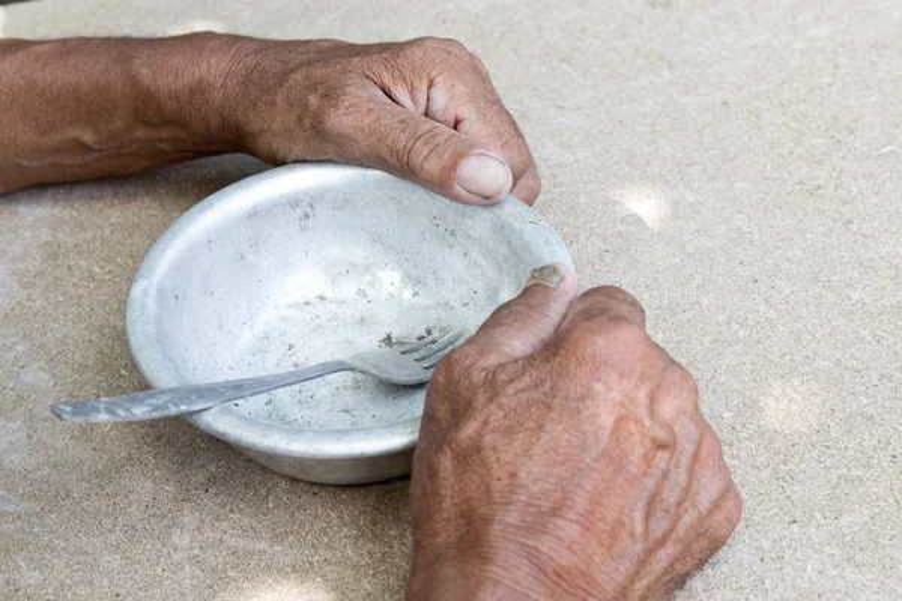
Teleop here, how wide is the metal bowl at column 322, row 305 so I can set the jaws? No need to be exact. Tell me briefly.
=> Roughly 16 cm.
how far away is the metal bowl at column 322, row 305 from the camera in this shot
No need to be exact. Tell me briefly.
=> Estimated at 61 cm.
